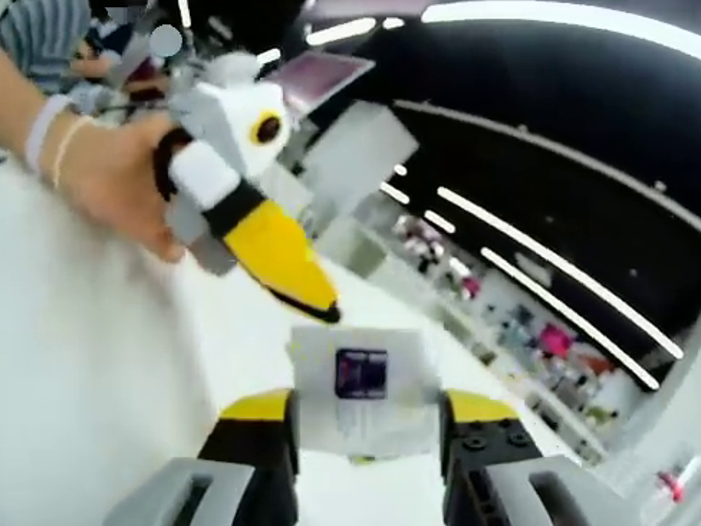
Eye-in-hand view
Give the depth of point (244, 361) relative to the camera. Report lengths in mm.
Roughly 181 mm from the viewpoint.
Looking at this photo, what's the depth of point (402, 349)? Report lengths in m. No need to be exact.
Maybe 0.12 m.
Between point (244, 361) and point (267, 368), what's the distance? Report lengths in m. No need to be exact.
approx 0.02 m
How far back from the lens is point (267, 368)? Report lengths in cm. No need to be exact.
Maybe 19 cm.
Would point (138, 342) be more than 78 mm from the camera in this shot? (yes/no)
yes
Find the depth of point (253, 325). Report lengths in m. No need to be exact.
I'd estimate 0.22 m.
